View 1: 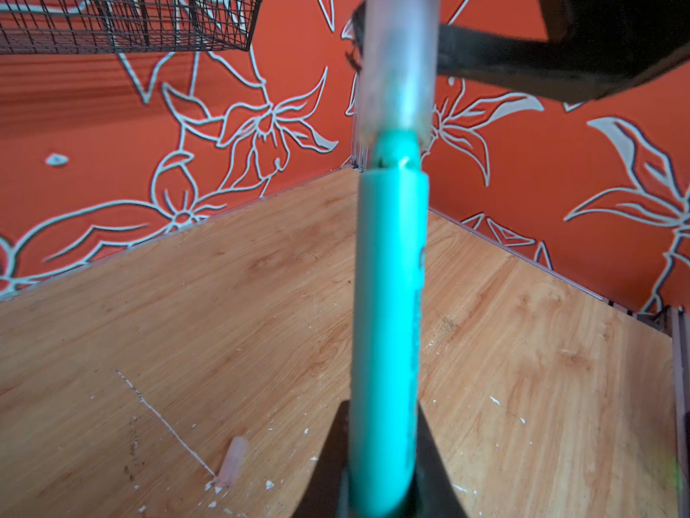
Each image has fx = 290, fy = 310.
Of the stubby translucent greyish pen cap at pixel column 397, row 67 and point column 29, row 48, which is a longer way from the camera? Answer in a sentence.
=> Point column 29, row 48 lies farther out.
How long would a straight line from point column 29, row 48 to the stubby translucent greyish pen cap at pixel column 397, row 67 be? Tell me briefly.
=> Close to 35.9 centimeters.
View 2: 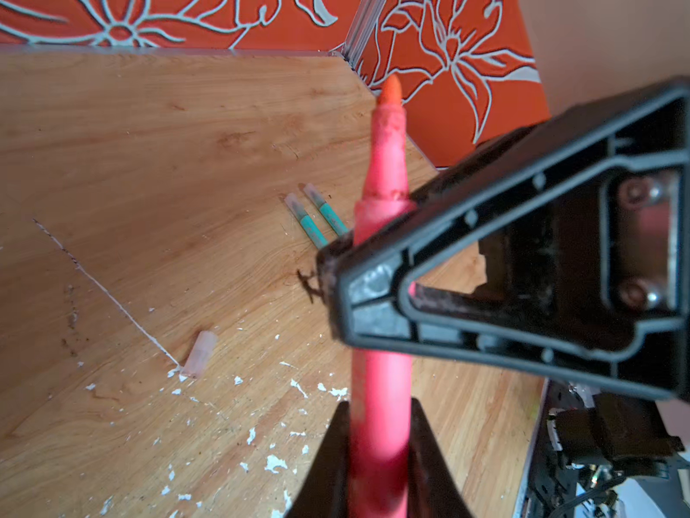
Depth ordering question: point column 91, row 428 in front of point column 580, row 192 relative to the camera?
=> no
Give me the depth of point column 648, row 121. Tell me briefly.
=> Depth: 5.6 centimeters.
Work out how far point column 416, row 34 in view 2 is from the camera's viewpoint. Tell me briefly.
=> Roughly 59.1 centimeters.
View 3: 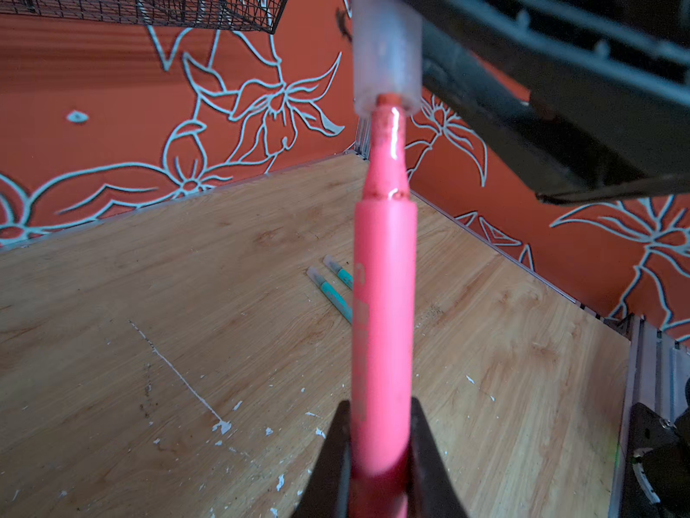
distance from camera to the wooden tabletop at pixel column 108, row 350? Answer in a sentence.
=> It's roughly 35.4 centimeters from the lens.
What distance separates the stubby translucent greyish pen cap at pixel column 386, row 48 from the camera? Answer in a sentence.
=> It's roughly 6.1 centimeters from the lens.
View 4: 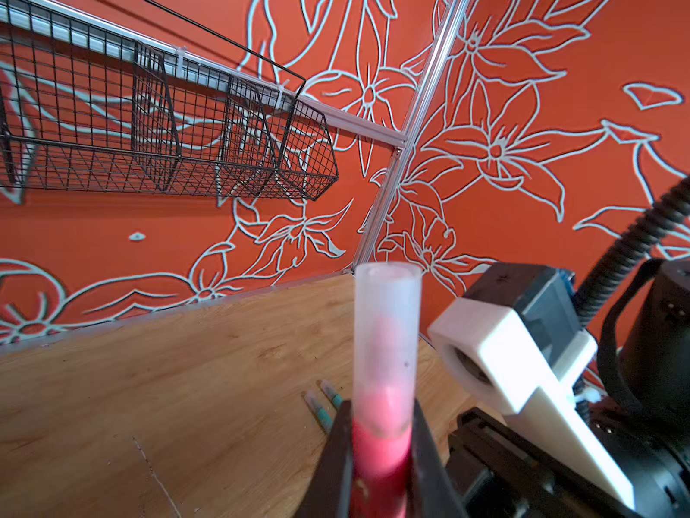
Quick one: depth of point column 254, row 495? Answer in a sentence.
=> It's about 37.5 centimeters away.
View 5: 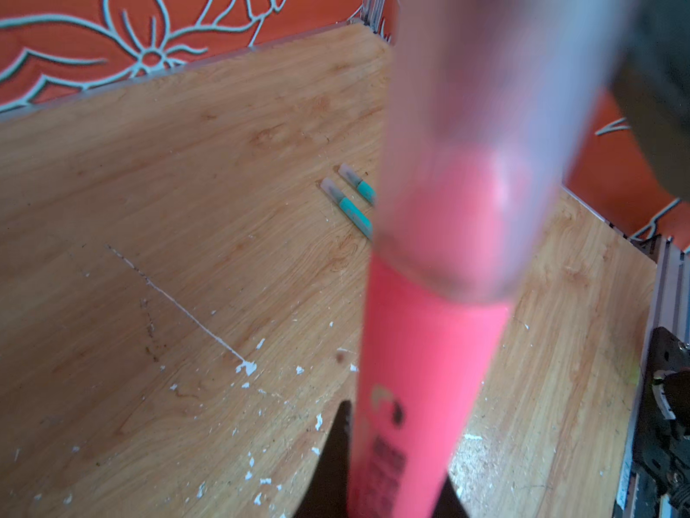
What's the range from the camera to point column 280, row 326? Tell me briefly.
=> 29.5 centimeters from the camera.
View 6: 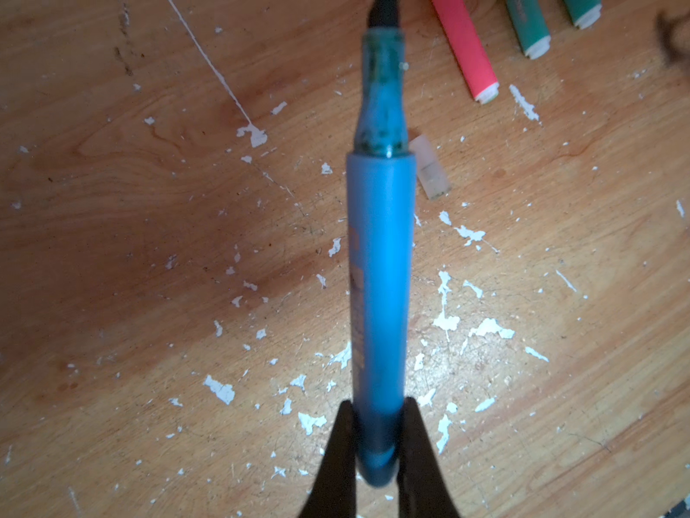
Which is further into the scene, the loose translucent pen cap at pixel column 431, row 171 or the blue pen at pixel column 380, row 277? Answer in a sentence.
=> The farther one is the loose translucent pen cap.
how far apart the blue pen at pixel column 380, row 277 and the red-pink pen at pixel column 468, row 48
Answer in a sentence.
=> That's roughly 17.6 centimeters.
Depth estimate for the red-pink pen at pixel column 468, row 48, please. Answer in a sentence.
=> It's roughly 16.8 centimeters from the lens.
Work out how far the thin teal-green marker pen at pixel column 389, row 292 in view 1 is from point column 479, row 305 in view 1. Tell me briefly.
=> Close to 44.2 centimeters.
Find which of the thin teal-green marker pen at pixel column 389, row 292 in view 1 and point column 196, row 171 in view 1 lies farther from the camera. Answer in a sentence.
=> Point column 196, row 171 in view 1, it's more distant.
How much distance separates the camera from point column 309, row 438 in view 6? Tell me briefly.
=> Roughly 18.3 centimeters from the viewpoint.
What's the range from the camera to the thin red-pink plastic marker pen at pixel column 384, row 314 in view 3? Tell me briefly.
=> Maybe 6.4 centimeters.
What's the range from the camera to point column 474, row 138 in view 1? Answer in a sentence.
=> I'd estimate 58.3 centimeters.
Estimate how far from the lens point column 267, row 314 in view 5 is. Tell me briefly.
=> Looks like 29.8 centimeters.
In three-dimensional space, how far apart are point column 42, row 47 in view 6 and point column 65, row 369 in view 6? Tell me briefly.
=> Approximately 16.3 centimeters.
